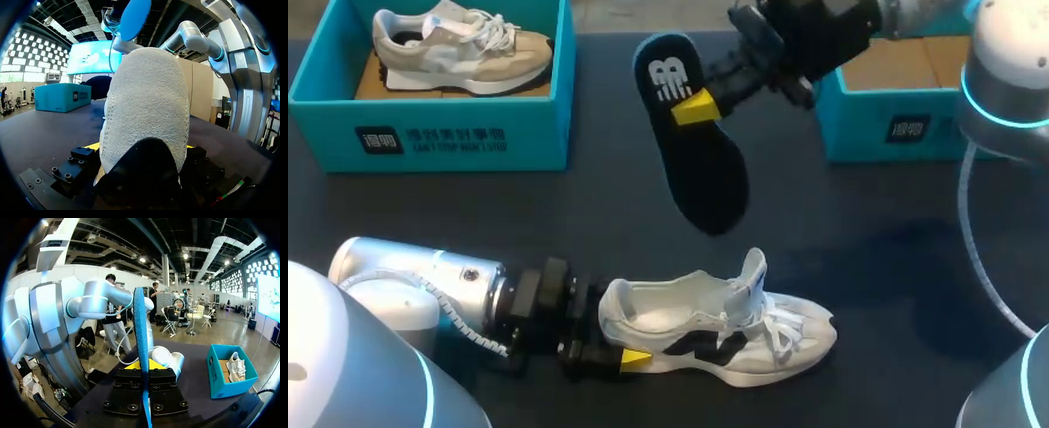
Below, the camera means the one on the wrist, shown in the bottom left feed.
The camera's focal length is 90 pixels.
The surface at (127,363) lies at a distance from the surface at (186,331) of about 2.8 m.
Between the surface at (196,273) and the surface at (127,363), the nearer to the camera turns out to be the surface at (127,363).
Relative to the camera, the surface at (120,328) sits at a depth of 1.7 m.
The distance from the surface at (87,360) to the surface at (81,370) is 1.3 m.
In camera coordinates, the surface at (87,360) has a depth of 1.7 m.
